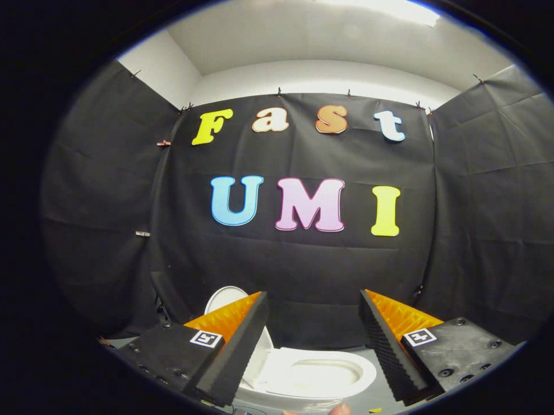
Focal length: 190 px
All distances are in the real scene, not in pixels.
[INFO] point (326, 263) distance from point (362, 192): 48.8 cm.
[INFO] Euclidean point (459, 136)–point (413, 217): 65.5 cm.
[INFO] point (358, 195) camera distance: 93.7 cm.
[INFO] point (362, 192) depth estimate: 93.2 cm.
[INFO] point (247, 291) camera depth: 102.5 cm.
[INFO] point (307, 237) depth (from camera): 97.6 cm.
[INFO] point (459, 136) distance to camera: 57.9 cm.
